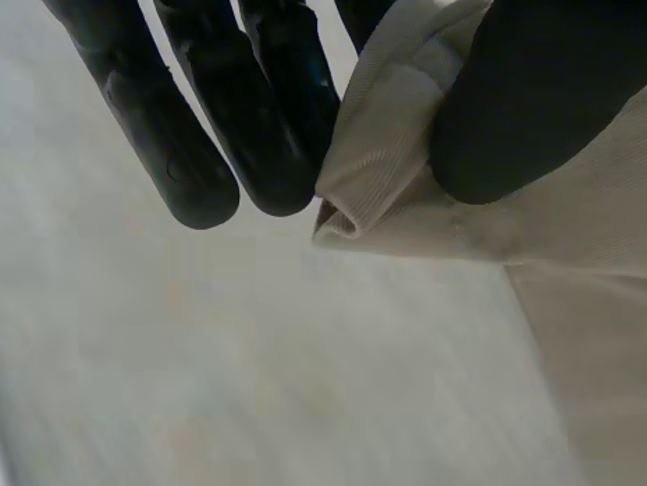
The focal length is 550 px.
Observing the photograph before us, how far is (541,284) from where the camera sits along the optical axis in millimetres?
572

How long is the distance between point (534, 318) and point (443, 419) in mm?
142

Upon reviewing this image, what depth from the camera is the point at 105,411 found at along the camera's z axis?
582mm

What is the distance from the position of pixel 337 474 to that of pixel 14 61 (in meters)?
0.623

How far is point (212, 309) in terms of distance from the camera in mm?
597

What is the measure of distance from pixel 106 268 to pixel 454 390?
39.8 centimetres

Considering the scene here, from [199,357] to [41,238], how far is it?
0.233m

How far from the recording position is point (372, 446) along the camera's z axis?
1.807 feet

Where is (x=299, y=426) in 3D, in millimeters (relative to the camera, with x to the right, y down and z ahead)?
(-24, 185, 561)

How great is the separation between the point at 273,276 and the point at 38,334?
26.3 centimetres

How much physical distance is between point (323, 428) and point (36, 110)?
0.503 m

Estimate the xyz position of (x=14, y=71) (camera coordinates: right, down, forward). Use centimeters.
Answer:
(-38.5, -21.4, 68.4)

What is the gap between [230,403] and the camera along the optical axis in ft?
1.880

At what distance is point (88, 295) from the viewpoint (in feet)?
2.009

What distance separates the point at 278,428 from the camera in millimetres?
563

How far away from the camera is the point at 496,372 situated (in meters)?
0.556

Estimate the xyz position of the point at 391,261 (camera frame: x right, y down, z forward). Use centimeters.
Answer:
(7.4, 1.9, 59.1)

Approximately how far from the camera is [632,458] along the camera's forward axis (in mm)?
526

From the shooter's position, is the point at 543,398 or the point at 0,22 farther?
the point at 0,22

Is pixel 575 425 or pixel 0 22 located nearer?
pixel 575 425
